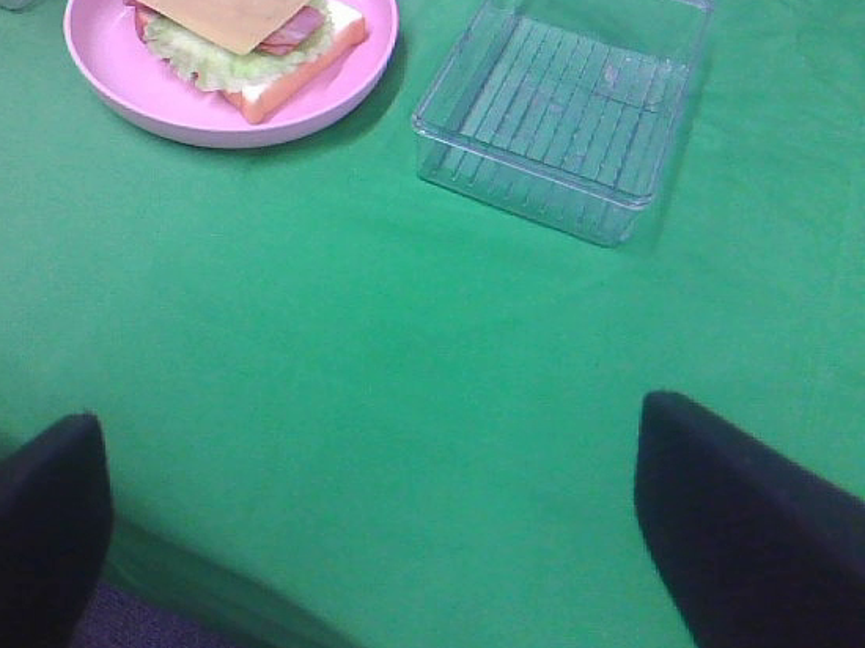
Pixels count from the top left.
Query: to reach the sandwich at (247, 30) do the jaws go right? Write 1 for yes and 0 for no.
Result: 0
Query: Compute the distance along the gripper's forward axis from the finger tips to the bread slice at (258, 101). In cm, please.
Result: About 36.6 cm along the axis.
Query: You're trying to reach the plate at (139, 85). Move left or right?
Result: Left, that's it.
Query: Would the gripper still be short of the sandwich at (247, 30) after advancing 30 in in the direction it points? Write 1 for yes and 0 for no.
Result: 0
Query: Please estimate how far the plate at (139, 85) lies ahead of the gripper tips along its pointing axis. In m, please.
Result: It's 0.390 m.
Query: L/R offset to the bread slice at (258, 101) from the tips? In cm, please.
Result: Roughly 5.3 cm to the left.
